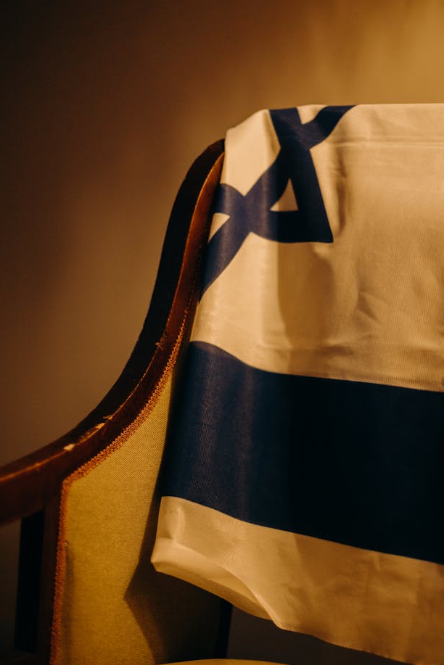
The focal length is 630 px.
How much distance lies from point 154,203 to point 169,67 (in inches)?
13.4

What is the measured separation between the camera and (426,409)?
57cm

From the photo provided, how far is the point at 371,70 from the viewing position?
134 centimetres

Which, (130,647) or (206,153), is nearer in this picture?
(130,647)

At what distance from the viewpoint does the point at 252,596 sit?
1.84ft

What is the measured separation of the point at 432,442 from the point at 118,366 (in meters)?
1.15

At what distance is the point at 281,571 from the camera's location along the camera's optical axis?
0.58 meters

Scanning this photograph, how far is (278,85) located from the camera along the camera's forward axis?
4.74ft

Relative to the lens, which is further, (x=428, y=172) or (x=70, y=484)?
(x=428, y=172)

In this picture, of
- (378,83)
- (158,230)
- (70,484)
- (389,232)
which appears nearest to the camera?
(70,484)

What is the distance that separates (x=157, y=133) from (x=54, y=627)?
1.33m

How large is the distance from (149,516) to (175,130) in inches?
47.4

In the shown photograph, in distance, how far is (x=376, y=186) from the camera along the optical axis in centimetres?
64

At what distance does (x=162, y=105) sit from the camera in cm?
160

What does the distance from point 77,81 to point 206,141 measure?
452 millimetres

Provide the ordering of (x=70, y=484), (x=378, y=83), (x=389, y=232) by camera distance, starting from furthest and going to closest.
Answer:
(x=378, y=83)
(x=389, y=232)
(x=70, y=484)

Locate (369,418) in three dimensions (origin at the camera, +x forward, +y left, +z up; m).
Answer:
(0.59, -0.14, -0.08)

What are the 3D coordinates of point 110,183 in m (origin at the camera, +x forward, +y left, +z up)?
(1.66, 0.29, 0.39)

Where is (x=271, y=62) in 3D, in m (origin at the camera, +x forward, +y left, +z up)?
(1.46, -0.11, 0.62)

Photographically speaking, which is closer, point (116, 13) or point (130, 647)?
point (130, 647)

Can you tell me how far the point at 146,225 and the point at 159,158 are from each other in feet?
0.56

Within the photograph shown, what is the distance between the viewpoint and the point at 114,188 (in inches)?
65.3

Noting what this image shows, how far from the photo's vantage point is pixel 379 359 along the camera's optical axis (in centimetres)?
59
